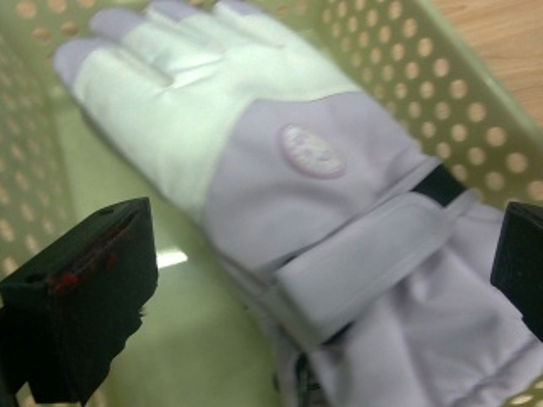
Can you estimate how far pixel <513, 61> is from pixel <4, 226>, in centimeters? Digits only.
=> 35.0
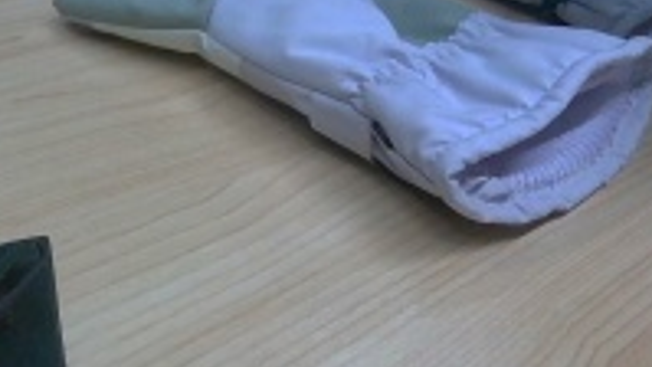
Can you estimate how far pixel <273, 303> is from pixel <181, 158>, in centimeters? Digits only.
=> 7.7
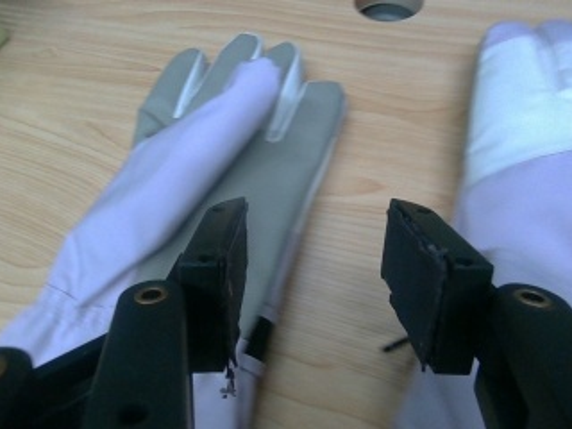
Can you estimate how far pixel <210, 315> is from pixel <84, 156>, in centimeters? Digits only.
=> 20.2
